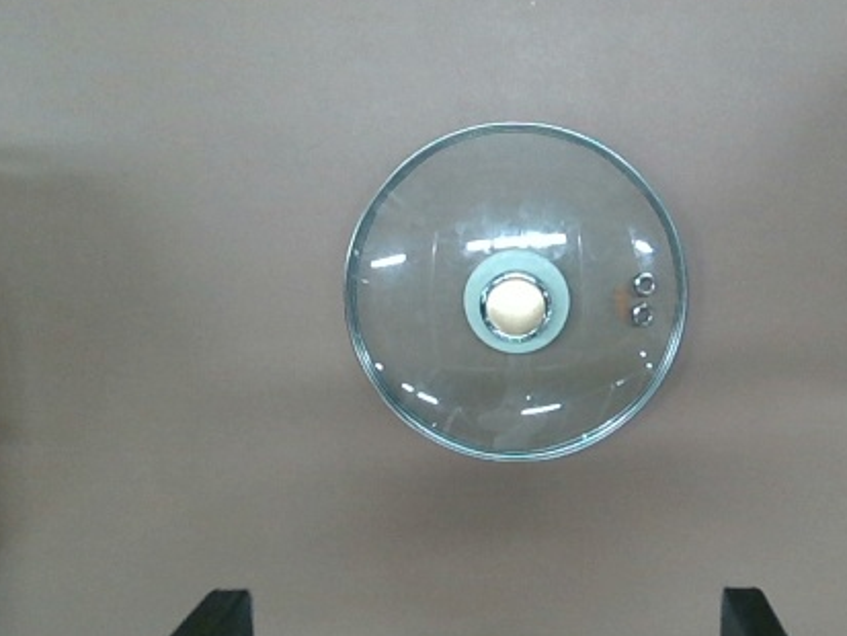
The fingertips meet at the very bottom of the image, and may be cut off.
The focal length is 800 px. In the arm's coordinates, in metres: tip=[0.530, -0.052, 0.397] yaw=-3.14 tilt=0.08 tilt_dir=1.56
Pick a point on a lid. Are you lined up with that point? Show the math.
Lid: pixel (515, 290)
Where the gripper would land: (524, 307)
Error right in the picture ≈ -0.006 m
Error up in the picture ≈ 0.011 m
Picture right, in the arm's axes = (cos(yaw), sin(yaw)) = (cos(-3.14), sin(-3.14)) = (-1.000, -0.002)
Picture up, in the arm's axes = (-sin(yaw), cos(yaw)) = (0.002, -1.000)
Move = error right · picture right + error up · picture up = -0.006 · (-1.000, -0.002) + 0.011 · (0.002, -1.000) = (0.006, -0.011) m
New position = tip + move = (0.530, -0.052) + (0.006, -0.011) = (0.536, -0.063) m
Distance to move = √(0.006² + (-0.011)²) = 0.013 m
Lined up (within 0.02 m)? 0.013 < 0.02, so yes
